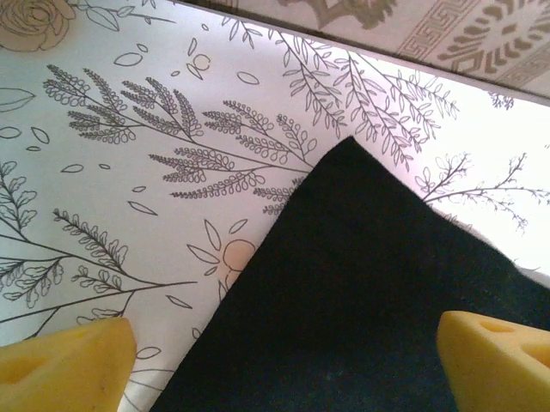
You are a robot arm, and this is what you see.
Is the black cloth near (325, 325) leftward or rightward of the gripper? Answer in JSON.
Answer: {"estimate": "right"}
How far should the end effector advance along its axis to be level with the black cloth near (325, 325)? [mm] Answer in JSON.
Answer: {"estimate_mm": 8}
